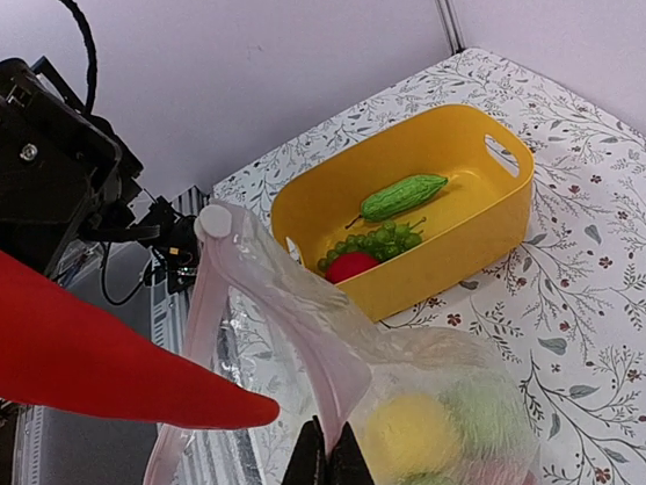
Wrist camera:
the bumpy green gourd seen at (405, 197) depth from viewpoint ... 54.5 cm.
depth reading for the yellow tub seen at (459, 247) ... 40.0 cm.
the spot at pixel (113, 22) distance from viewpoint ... 61.1 cm.
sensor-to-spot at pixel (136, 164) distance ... 29.6 cm.
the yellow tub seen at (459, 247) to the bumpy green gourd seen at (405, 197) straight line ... 16.2 cm.
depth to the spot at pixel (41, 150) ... 11.1 cm.
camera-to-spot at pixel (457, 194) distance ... 54.7 cm.
